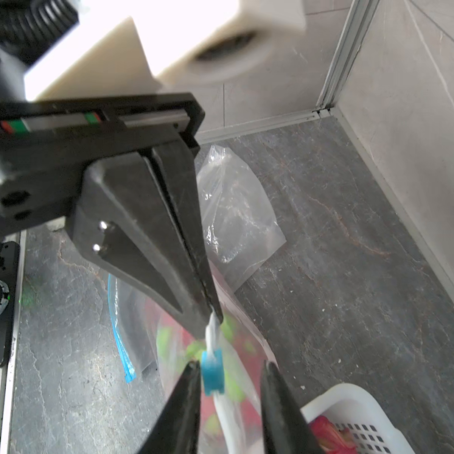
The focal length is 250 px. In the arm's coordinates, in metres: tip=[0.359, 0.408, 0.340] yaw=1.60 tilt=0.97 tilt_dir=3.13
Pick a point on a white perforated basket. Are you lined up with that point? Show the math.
White perforated basket: at (350, 407)
Going straight down, the gripper lands at: (223, 376)
Error right in the picture ~ 0.146 m
Error up in the picture ~ -0.029 m
Picture right, in the arm's axes = (cos(yaw), sin(yaw)) = (cos(1.60), sin(1.60)) = (-0.029, 1.000)
Picture up, in the arm's axes = (-sin(yaw), cos(yaw)) = (-1.000, -0.029)
Move = error right * picture right + error up * picture up = 0.146 * (-0.029, 1.000) + (-0.029) * (-1.000, -0.029) = (0.025, 0.147) m
New position = tip + move = (0.359, 0.408) + (0.025, 0.147) = (0.384, 0.555) m
Length of the move = sqrt(0.025**2 + 0.147**2) = 0.149 m
Lined up (within 0.02 m)? 0.149 >= 0.02, so no
